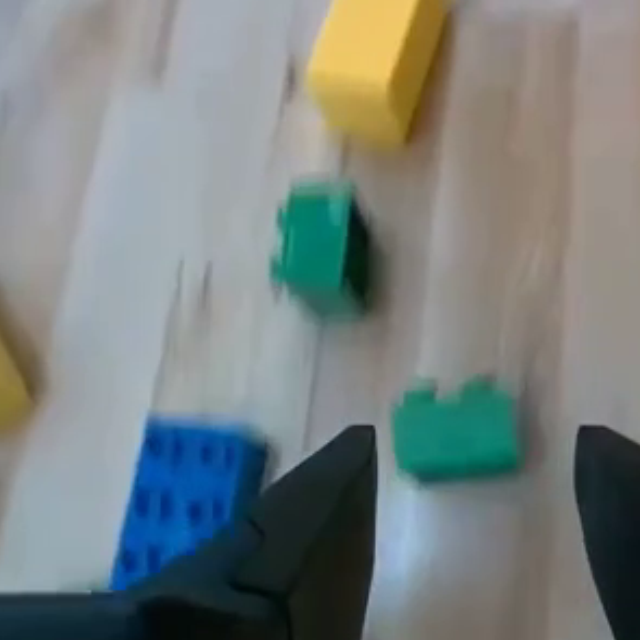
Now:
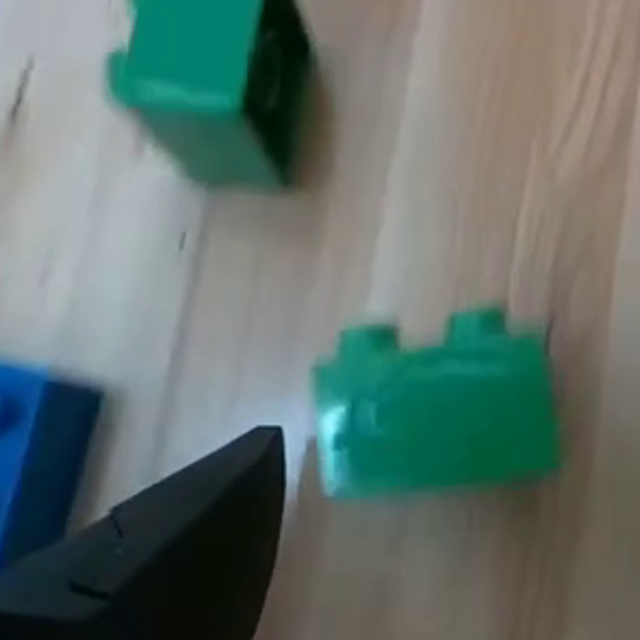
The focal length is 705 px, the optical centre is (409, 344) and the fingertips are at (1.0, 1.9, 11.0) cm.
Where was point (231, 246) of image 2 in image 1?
[335, 351]
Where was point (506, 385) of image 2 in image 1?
[493, 420]
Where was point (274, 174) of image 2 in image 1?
[358, 307]
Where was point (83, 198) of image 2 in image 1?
[248, 330]
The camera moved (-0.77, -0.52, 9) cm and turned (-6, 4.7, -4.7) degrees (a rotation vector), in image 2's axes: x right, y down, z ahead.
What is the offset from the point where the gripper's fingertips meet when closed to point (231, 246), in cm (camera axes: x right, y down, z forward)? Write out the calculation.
Match in image 1: (335, 351)
Lens distortion: small
Corrected for the turn = (335, 351) rotated by (6, -4.7, 4.7) degrees = (278, 268)
Disparity in x = 278 − 231 = 47 px
Pixels from centre = 278 − 409 = -131 px
Depth = (focal length × move right − pixels from centre × move ahead) / disparity = (705 × (-0.77) − (-131) × 9) / 47 = (-542.85 − (-1179)) / 47 = 636.15 / 47 = 13.5 cm
Right of the camera = (x − centre x) × depth / focal length = (231 − 409) × 13.5 / 705 = -3.4 cm
Down from the camera = (y − centre y) × depth / focal length = (246 − 344) × 13.5 / 705 = -1.9 cm
Offset = (right, down, depth) − fingertips = (-3.4, -1.9, 13.5) − (1.0, 1.9, 11.0) = (-4.4, -3.8, 2.5) cm
If I closed now, would that point be between the fingertips? no
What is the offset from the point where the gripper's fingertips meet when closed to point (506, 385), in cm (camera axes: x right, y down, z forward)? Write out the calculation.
Match in image 1: (493, 420)
Lens distortion: small
Corrected for the turn = (493, 420) rotated by (6, -4.7, 4.7) degrees = (431, 350)
Disparity in x = 431 − 506 = -75 px
Pixels from centre = 431 − 409 = 22 px
Depth = (focal length × move right − pixels from centre × move ahead) / disparity = (705 × (-0.77) − 22 × 9) / (-75) = (-542.85 − 198) / (-75) = -740.85 / (-75) = 9.9 cm
Right of the camera = (x − centre x) × depth / focal length = (506 − 409) × 9.9 / 705 = 1.4 cm
Down from the camera = (y − centre y) × depth / focal length = (385 − 344) × 9.9 / 705 = 0.6 cm
Offset = (right, down, depth) − fingertips = (1.4, 0.6, 9.9) − (1.0, 1.9, 11.0) = (0.4, -1.3, -1.1) cm
If I closed now, would that point be between the fingertips? maybe
